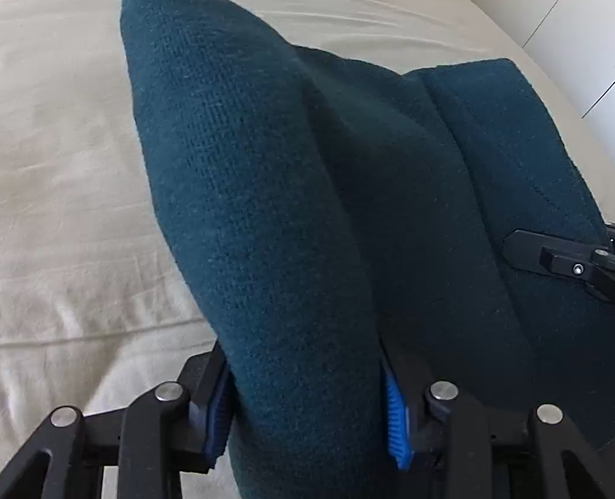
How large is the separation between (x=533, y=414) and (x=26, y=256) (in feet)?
0.946

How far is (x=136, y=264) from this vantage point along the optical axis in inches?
9.23

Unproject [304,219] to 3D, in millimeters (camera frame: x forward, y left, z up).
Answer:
(87, 1, 7)

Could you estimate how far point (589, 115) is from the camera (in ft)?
4.258

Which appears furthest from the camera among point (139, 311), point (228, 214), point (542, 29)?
point (542, 29)

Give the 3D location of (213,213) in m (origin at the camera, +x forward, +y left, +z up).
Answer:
(0.084, 0.022, 0.008)

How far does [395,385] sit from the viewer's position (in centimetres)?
8.3

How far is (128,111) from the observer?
298 mm

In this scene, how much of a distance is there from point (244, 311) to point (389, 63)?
53.8 centimetres

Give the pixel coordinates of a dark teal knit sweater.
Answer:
(332, 183)

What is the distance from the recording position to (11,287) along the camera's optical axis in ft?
0.626

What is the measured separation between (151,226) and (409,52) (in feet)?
1.752

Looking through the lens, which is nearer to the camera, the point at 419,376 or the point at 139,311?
the point at 419,376

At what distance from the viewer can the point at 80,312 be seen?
20.4cm

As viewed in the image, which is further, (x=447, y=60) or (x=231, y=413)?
(x=447, y=60)

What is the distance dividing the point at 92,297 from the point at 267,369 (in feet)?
0.606

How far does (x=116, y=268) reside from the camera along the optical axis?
228 millimetres

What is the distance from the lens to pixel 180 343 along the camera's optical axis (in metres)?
0.219
